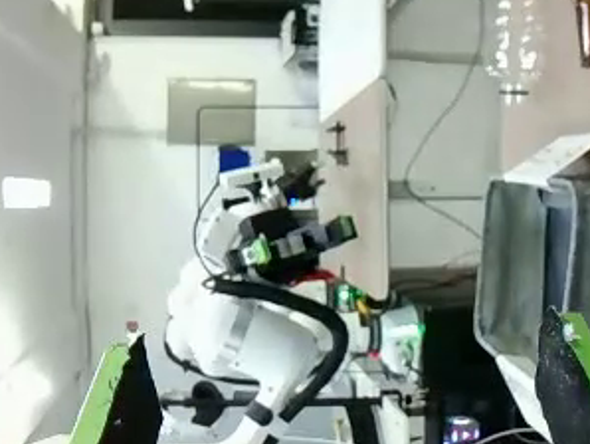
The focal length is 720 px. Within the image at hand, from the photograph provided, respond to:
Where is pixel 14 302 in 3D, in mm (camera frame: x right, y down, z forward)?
(-1611, 475, 3948)

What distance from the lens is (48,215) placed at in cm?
476.3

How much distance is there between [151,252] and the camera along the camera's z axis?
5.689 metres

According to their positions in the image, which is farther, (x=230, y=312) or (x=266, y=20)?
(x=266, y=20)

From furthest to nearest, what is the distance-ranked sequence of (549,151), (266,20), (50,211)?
(266,20), (50,211), (549,151)

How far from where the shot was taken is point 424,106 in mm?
2913

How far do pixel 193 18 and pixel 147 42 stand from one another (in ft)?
1.360

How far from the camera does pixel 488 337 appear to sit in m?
0.904

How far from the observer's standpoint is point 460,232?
9.626 feet

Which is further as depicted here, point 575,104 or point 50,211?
point 50,211

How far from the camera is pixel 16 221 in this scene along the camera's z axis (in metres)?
4.070

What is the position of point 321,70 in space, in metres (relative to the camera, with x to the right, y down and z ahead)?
(0.096, -0.549, 2.588)

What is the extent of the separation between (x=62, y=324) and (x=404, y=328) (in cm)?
368.8

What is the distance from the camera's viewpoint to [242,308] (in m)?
0.901

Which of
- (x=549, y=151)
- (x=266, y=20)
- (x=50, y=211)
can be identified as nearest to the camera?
(x=549, y=151)

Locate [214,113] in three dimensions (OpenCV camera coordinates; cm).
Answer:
(-63.6, -84.8, 564.8)

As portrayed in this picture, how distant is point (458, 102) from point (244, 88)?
2.997 m

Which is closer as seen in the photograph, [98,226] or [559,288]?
[559,288]

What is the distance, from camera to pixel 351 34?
85.35 inches

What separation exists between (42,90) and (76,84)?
2.949 ft

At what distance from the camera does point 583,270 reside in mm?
667

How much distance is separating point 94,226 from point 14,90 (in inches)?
71.85

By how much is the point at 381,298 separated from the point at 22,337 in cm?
281.6
